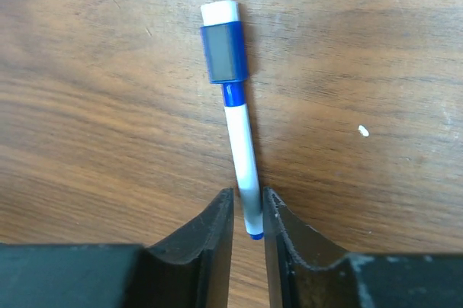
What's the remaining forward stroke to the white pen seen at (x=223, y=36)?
about 0.03 metres

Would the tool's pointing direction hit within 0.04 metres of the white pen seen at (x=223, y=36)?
nope

